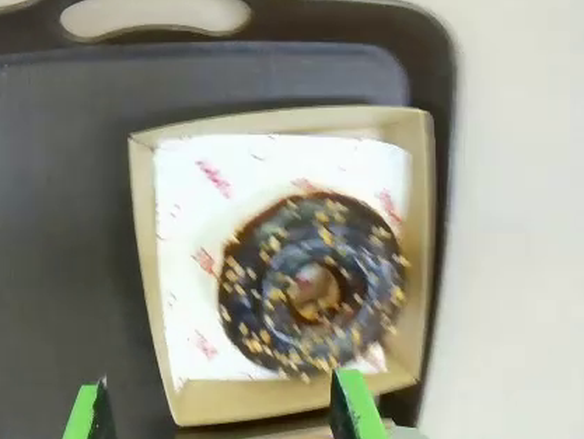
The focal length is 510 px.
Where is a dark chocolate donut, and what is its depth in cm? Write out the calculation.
Pixel: (328, 236)
Edge pixels: (226, 333), (393, 236)
Size in the image = √((393 − 226)² + (333 − 236)²) = 193 px
Physical size ≈ 9.0 cm
Distance = focal length × physical size ÷ size in the image = 510 × 9.0 ÷ 193 = 23.8 cm
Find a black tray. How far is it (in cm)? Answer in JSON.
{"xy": [2, 117], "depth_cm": 22.8}
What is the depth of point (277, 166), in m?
0.236
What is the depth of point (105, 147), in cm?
23.7
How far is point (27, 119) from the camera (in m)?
0.229
